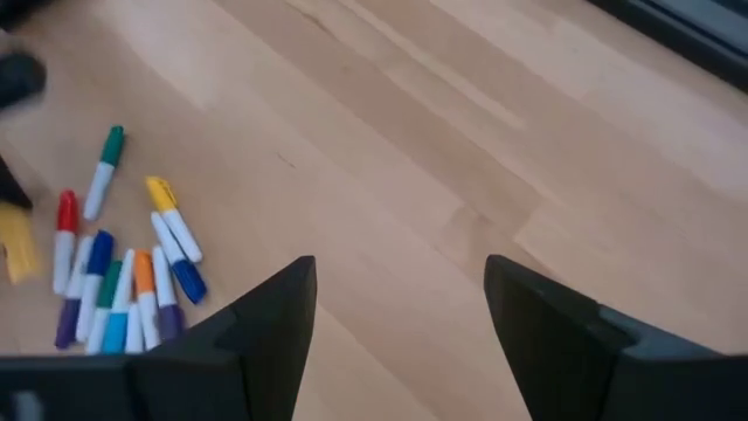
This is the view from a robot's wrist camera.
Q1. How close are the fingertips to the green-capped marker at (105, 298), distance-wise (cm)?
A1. Roughly 29.7 centimetres

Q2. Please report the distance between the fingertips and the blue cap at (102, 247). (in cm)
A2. Roughly 31.0 centimetres

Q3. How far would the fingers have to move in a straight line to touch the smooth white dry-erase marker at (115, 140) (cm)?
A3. Roughly 34.4 centimetres

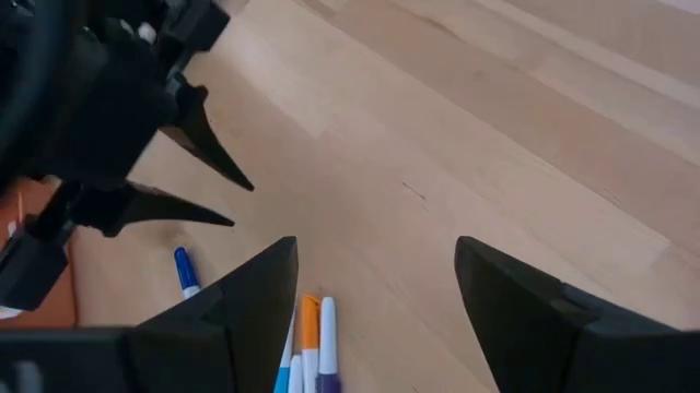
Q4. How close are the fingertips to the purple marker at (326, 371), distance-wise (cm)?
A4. Roughly 16.7 centimetres

